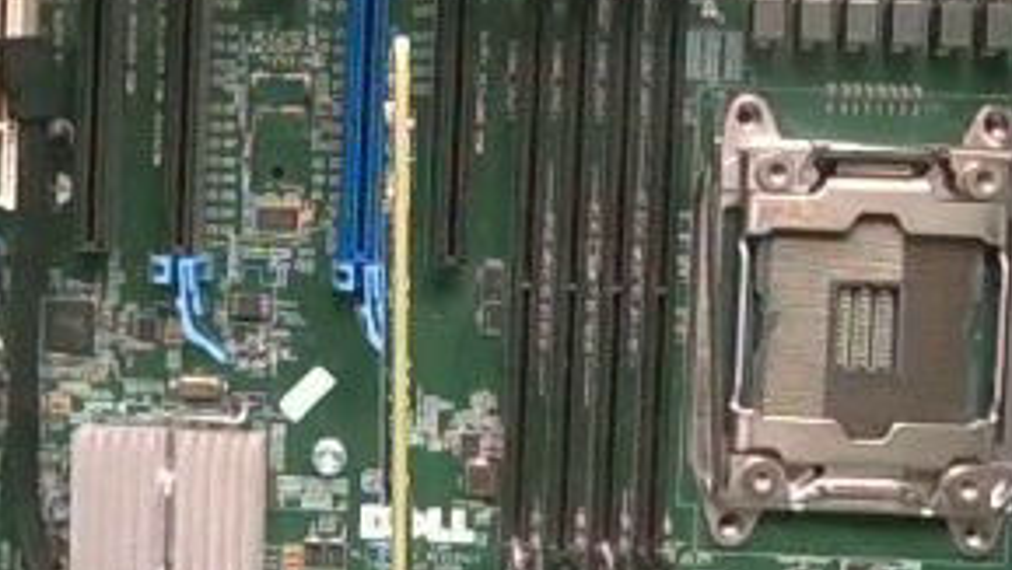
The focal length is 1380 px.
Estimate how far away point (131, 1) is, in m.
0.322
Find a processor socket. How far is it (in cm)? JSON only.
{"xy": [866, 271], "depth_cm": 31.5}
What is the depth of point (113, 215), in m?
0.321
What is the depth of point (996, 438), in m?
0.314
